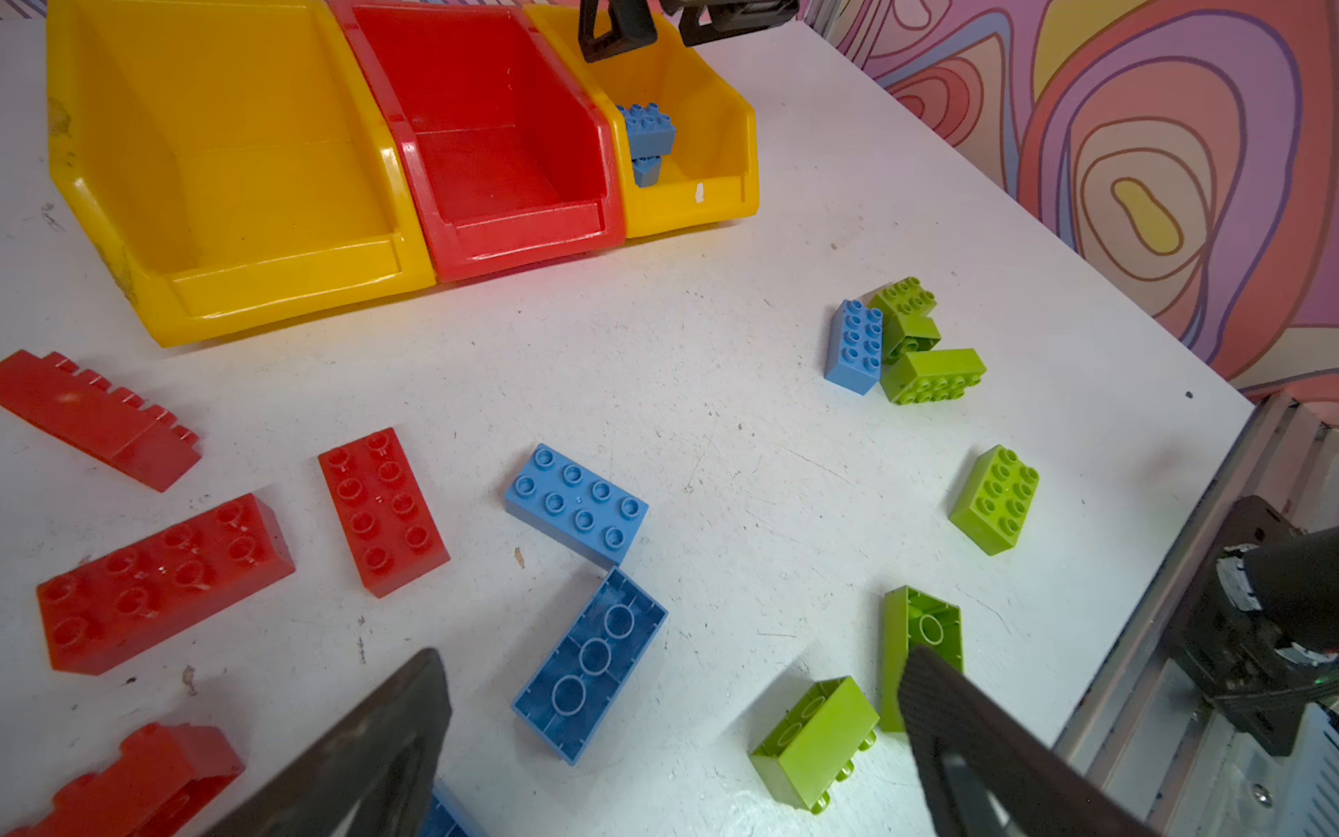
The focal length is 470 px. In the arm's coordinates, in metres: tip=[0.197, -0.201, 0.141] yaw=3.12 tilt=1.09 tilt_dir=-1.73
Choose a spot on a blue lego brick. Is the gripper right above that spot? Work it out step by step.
Blue lego brick: pixel (565, 702)
Spot straight below the gripper: (595, 723)
Offset right in the picture ≈ -0.012 m
Offset up in the picture ≈ 0.007 m
Picture right, in the arm's axes = (cos(yaw), sin(yaw)) = (cos(3.12), sin(3.12)) = (-1.000, 0.022)
Picture up, in the arm's axes = (-sin(yaw), cos(yaw)) = (-0.022, -1.000)
Move = offset right · picture right + offset up · picture up = -0.012 · (-1.000, 0.022) + 0.007 · (-0.022, -1.000) = (0.012, -0.007) m
Goal = tip + move = (0.197, -0.201) + (0.012, -0.007) = (0.209, -0.208) m
Distance to move = √(0.012² + (-0.007)²) = 0.014 m
Lined up (within 0.02 m)? 0.014 < 0.02, so yes
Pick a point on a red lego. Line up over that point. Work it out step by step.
Red lego: pixel (127, 600)
Spot straight below the gripper: (595, 723)
Offset right in the picture ≈ -0.171 m
Offset up in the picture ≈ 0.033 m
Picture right, in the arm's axes = (cos(yaw), sin(yaw)) = (cos(3.12), sin(3.12)) = (-1.000, 0.022)
Picture up, in the arm's axes = (-sin(yaw), cos(yaw)) = (-0.022, -1.000)
Move = offset right · picture right + offset up · picture up = -0.171 · (-1.000, 0.022) + 0.033 · (-0.022, -1.000) = (0.170, -0.037) m
Goal = tip + move = (0.197, -0.201) + (0.170, -0.037) = (0.367, -0.238) m
Distance to move = √(0.170² + (-0.037)²) = 0.174 m
Lined up to begin with (within 0.02 m)? 0.174 ≥ 0.02, so no
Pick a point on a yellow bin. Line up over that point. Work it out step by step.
Yellow bin: pixel (230, 178)
Spot straight below the gripper: (595, 723)
Offset right in the picture ≈ -0.251 m
Offset up in the picture ≈ 0.269 m
Picture right, in the arm's axes = (cos(yaw), sin(yaw)) = (cos(3.12), sin(3.12)) = (-1.000, 0.022)
Picture up, in the arm's axes = (-sin(yaw), cos(yaw)) = (-0.022, -1.000)
Move = offset right · picture right + offset up · picture up = -0.251 · (-1.000, 0.022) + 0.269 · (-0.022, -1.000) = (0.245, -0.275) m
Goal = tip + move = (0.197, -0.201) + (0.245, -0.275) = (0.442, -0.476) m
Distance to move = √(0.245² + (-0.275)²) = 0.368 m
Lined up to begin with (within 0.02 m)? 0.368 ≥ 0.02, so no
